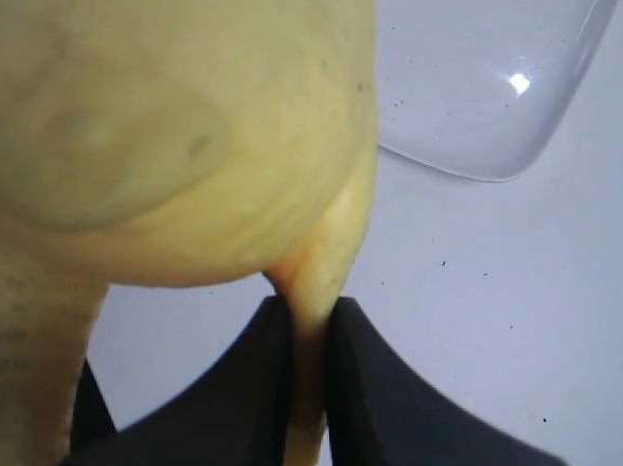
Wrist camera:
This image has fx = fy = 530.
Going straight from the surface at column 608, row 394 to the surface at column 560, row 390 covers 32 mm.
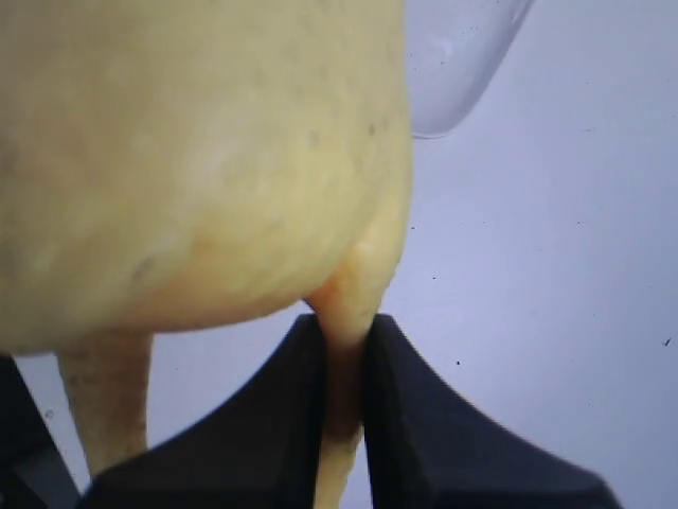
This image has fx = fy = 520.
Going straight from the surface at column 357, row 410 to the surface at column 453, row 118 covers 305 mm.
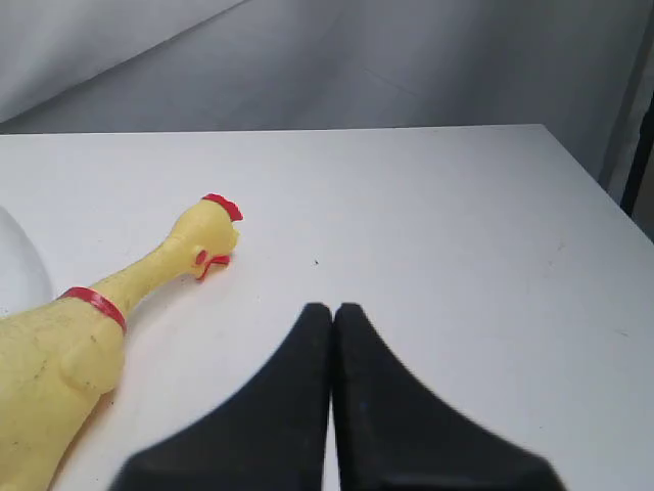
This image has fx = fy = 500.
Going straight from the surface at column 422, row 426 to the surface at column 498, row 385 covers 289 mm.
